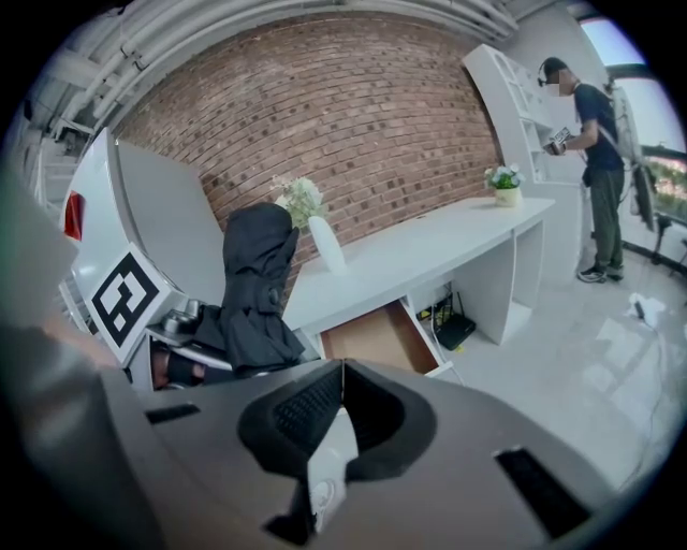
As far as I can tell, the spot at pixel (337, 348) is 54.4 cm from the camera.
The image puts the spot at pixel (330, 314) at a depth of 35.3 cm.
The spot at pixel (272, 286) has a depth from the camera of 14.5 cm.
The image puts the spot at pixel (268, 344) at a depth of 11.0 cm.
